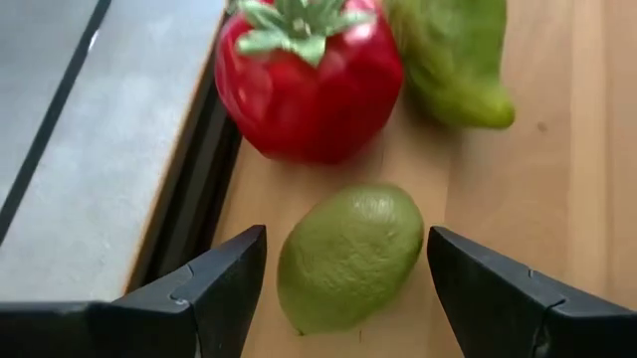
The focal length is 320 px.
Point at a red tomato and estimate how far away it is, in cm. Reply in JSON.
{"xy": [311, 112], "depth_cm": 9.8}
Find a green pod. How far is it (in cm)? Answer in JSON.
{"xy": [448, 30], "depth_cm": 11.2}
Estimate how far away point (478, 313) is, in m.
0.080
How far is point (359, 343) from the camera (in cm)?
12.5
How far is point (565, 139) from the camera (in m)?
0.135
